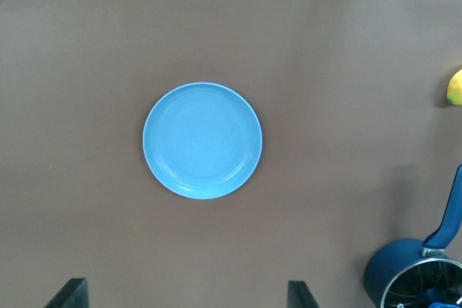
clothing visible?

No

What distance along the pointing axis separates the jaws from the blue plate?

The forward offset of the blue plate from the gripper's fingertips along the approach axis is 431 mm.

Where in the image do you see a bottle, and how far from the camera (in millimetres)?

I can't spot any bottle.

